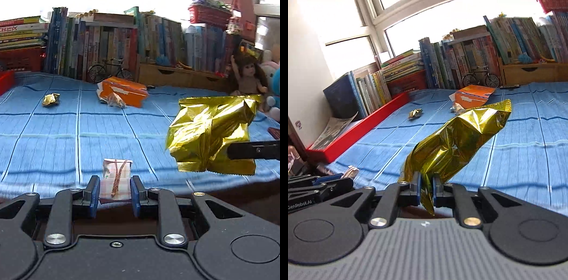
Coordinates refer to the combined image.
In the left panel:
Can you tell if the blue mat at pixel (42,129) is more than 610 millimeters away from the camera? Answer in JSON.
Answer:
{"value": false}
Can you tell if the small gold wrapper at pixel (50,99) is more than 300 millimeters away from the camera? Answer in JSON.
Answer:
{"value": true}
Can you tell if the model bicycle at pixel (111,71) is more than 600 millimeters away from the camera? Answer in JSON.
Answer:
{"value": true}
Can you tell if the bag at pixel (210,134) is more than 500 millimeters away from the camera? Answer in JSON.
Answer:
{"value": false}
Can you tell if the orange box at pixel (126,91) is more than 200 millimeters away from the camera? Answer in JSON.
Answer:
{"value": true}
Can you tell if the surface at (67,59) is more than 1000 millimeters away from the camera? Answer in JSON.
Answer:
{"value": false}
